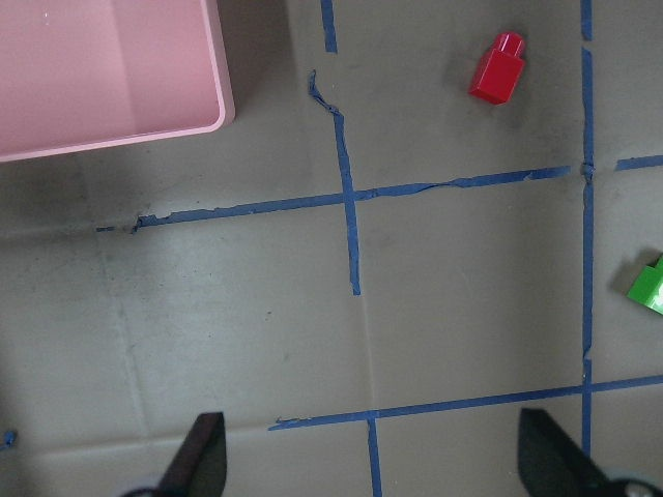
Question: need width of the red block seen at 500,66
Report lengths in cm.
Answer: Approximately 3.5 cm

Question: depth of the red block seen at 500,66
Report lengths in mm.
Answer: Approximately 423 mm

